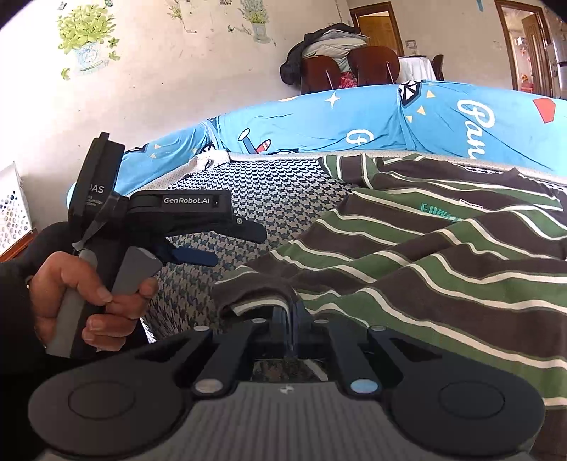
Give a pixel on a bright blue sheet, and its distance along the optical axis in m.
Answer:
(354, 117), 0.582 m

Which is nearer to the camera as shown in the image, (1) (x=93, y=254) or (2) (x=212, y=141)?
(1) (x=93, y=254)

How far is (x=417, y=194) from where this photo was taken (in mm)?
340

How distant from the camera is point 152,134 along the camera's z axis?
3.724ft

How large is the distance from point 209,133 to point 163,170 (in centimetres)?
23.1

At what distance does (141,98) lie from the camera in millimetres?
1029

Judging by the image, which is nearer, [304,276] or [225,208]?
[225,208]

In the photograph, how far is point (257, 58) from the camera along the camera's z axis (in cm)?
151.8

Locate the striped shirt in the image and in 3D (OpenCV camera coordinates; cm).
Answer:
(425,262), at (14.0, 1.6, 23.7)

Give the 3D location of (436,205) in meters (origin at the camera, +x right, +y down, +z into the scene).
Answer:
(0.213, -0.058, 0.325)

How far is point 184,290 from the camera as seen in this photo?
32.8cm

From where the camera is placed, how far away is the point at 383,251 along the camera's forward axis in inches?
10.53

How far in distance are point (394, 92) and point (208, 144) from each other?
26.66 inches

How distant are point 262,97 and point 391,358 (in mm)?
1924

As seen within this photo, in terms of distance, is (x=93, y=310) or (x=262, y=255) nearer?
(x=93, y=310)

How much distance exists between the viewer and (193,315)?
0.956 ft

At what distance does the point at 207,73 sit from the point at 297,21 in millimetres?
1196

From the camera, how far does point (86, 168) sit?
0.16 meters

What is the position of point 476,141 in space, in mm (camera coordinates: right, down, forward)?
(400, -220, 414)
